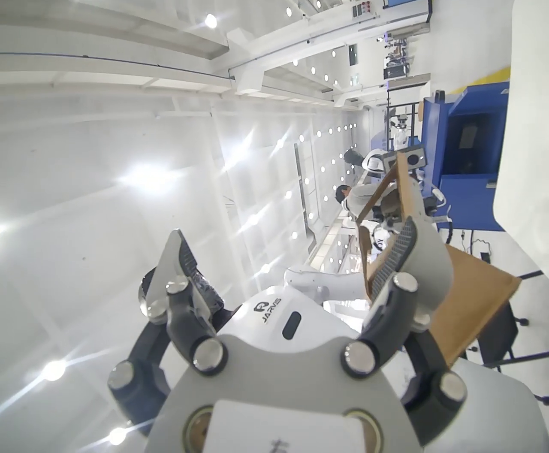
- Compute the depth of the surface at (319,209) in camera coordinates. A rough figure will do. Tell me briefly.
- 7.2 meters or so.
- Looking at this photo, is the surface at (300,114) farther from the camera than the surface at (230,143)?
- yes
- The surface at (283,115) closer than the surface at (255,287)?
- no
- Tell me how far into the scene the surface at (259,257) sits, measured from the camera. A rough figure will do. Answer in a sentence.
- It's 5.2 meters away.
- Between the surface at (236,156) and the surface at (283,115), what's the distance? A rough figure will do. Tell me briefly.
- Around 2.3 meters.
